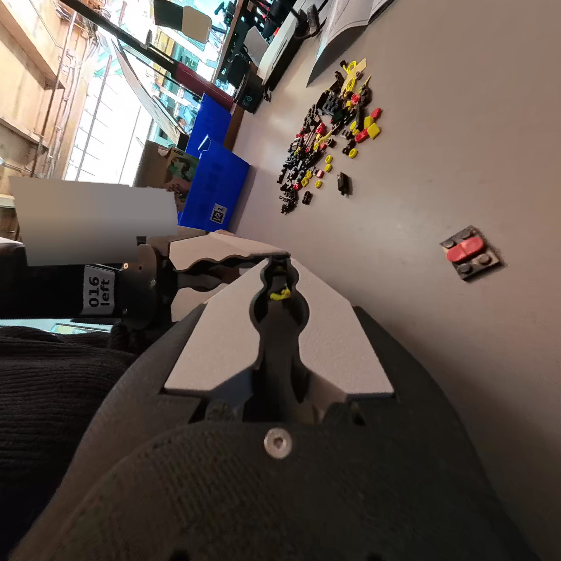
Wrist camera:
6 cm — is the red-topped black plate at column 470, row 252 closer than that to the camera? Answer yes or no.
No.

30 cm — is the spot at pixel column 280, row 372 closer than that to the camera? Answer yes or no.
Yes.

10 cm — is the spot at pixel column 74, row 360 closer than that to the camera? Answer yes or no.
No.

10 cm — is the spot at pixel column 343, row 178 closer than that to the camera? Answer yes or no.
No.

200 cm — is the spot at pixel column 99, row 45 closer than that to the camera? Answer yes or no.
No.

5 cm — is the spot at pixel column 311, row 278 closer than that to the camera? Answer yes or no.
No.

